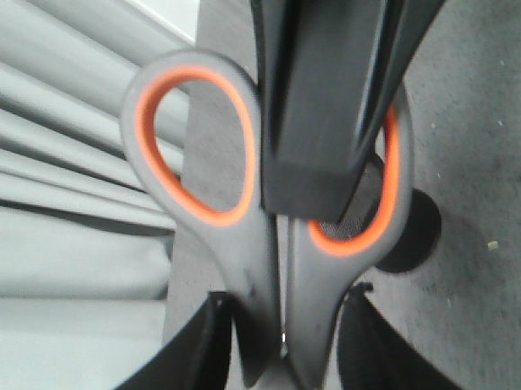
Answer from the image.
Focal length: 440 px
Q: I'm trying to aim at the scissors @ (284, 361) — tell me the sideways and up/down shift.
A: Left by 0.1 centimetres and down by 1.0 centimetres.
